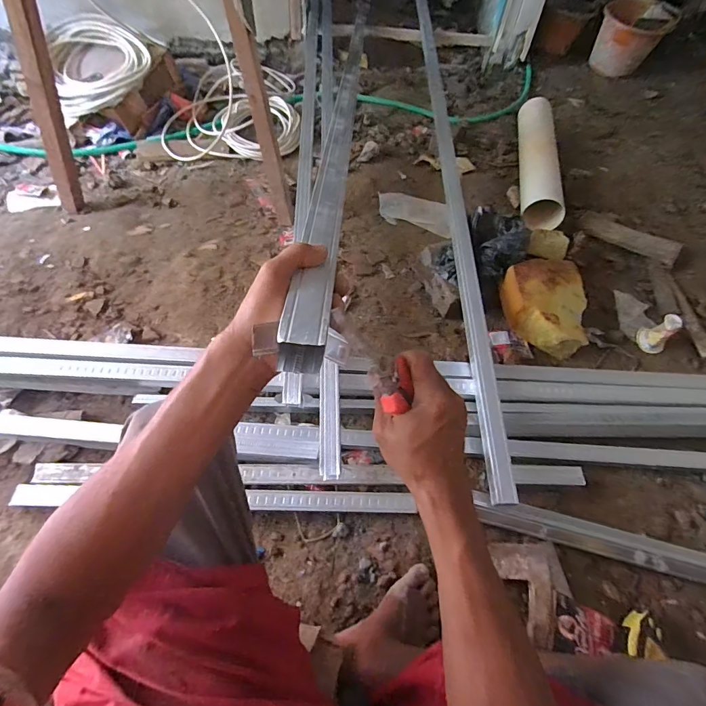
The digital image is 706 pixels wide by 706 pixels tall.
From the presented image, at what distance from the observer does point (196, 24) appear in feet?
5.323

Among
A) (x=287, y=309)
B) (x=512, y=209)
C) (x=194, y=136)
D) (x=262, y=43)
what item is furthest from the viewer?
(x=262, y=43)

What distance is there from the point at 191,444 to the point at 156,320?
0.786 m

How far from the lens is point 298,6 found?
1.440 m

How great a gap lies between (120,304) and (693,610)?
1271mm

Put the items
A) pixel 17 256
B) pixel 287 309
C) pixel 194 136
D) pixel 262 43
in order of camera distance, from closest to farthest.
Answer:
pixel 287 309, pixel 17 256, pixel 194 136, pixel 262 43

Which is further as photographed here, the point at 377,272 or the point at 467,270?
the point at 377,272

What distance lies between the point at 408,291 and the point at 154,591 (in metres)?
0.823

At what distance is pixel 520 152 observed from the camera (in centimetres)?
127.6

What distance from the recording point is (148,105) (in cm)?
131.2

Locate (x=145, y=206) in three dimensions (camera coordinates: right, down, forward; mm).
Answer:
(-599, -421, 1129)

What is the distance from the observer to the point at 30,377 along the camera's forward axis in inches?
32.81

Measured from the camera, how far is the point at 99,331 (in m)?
0.914

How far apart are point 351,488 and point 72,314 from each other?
0.774 meters

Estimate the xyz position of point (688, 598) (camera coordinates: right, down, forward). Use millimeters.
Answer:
(554, 405, 645)

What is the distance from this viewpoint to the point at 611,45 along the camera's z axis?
1544 mm

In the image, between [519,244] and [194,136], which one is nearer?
[519,244]

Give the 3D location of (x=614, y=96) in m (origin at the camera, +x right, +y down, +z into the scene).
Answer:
(1.055, -1.036, 1.580)

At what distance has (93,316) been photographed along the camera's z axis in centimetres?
92.9

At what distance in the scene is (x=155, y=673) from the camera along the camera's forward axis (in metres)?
0.332

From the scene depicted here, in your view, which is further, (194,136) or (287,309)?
(194,136)

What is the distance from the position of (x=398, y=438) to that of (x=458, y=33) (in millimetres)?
1899

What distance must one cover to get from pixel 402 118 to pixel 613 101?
897mm
